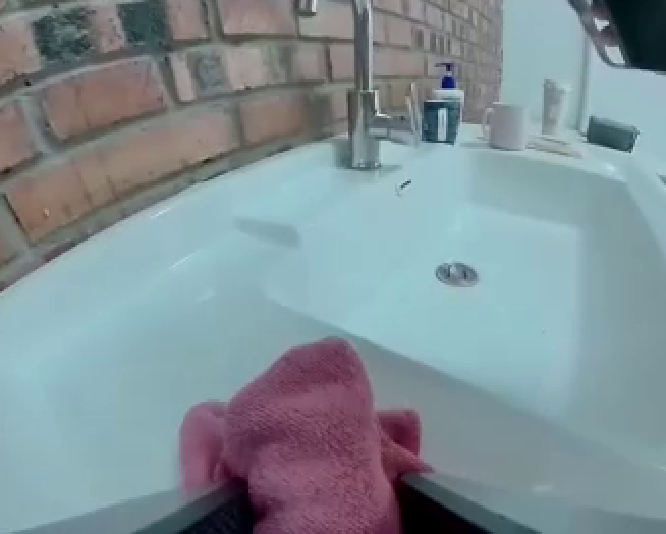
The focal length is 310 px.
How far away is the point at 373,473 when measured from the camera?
6.9cm

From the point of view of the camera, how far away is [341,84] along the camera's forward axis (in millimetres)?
469

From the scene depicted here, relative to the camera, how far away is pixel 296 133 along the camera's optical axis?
16.67 inches

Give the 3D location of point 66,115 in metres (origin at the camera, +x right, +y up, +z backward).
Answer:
(-0.212, 0.136, -0.198)

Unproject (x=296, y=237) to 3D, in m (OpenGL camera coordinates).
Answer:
(-0.035, 0.029, -0.300)

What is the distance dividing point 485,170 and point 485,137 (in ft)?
0.63

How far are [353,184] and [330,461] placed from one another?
365mm

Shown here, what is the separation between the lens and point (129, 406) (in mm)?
150

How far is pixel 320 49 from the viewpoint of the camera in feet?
1.36

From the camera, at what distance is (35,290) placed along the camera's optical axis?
0.19 meters

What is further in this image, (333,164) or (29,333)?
(333,164)

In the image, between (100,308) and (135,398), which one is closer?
(135,398)

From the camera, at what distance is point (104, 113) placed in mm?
225

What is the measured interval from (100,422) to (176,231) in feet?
0.63

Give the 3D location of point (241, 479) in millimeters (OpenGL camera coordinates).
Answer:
(-27, -62, -74)

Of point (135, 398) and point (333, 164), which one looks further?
point (333, 164)

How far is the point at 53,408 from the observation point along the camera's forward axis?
143 mm

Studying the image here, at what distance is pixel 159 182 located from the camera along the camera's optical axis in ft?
0.94

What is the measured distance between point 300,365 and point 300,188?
12.93 inches

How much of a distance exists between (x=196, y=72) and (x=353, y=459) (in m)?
0.36

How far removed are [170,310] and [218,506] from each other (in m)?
0.20

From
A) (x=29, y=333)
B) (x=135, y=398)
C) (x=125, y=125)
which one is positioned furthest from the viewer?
(x=125, y=125)

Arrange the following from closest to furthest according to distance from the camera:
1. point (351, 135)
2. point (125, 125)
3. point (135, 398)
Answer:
point (135, 398), point (125, 125), point (351, 135)
